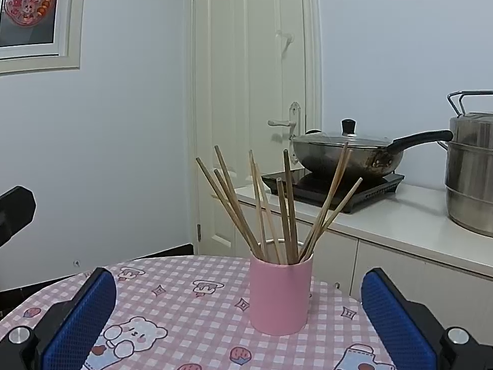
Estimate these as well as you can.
Across, is the pink cup bigger than 20 centimetres? No.
Let me know the depth of the black induction hob. In centimetres, please. Round it. About 68 centimetres.
